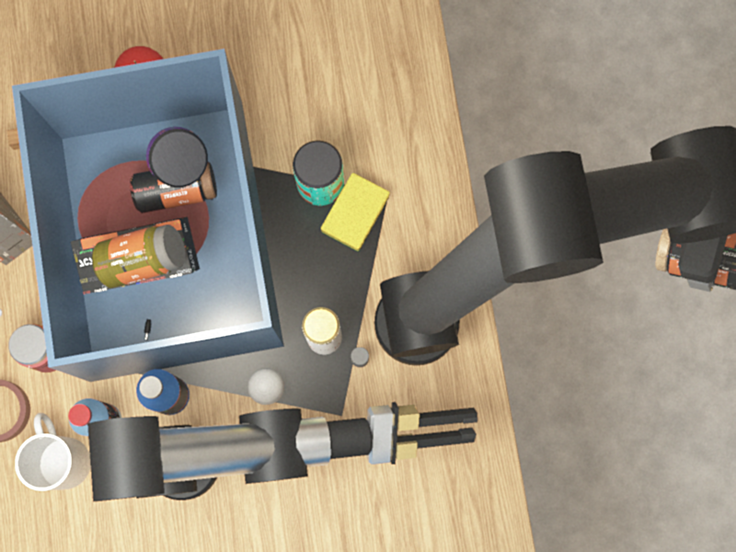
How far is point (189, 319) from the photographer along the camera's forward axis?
1671mm

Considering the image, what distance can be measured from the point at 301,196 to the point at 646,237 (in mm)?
1056

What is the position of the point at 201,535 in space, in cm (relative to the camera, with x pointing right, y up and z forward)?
(-24.8, -38.7, 161.5)

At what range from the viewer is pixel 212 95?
166.0cm

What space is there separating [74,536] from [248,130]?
67.8 cm

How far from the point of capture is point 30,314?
167.7 centimetres

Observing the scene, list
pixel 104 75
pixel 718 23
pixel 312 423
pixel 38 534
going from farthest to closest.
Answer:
1. pixel 718 23
2. pixel 38 534
3. pixel 104 75
4. pixel 312 423

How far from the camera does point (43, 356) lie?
1.563m

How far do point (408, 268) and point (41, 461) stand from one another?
62.8 centimetres

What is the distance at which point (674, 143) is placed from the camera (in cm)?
119.4

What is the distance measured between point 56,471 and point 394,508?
0.509 m

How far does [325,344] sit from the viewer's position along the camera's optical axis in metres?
1.543

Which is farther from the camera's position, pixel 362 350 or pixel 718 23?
pixel 718 23

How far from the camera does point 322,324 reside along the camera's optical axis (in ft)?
5.044

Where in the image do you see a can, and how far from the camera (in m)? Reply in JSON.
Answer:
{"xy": [177, 156], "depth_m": 1.547}

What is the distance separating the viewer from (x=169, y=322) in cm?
167.0

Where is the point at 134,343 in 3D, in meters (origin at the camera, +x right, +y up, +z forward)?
(-0.358, -0.104, 1.664)

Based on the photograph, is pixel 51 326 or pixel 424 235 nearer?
pixel 51 326

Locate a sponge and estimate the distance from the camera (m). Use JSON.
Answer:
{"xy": [355, 212], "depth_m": 1.678}
